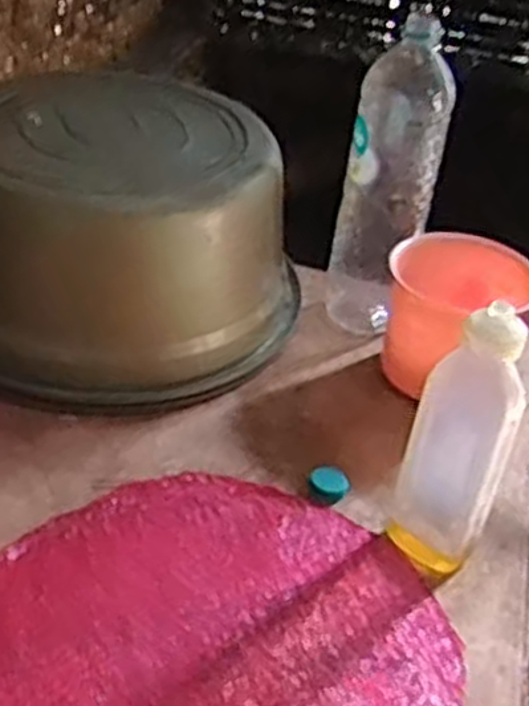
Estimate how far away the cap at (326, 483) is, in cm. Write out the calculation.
Edge pixels: (306, 485), (351, 485)
Actual size ≈ 3.7 cm
Apparent size = 351 - 306 = 45 px
Focal length ≈ 980 px
Distance from the camera = focal length * actual size / apparent size = 980 * 3.7 / 45 = 80.6 cm
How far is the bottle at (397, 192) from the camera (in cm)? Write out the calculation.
Edge pixels: (428, 13), (355, 334)
Actual size ≈ 32.4 cm
Apparent size = sqrt((428 - 355)^2 + (334 - 13)^2) = 329 px
Distance from the camera = focal length * actual size / apparent size = 980 * 32.4 / 329 = 96.5 cm
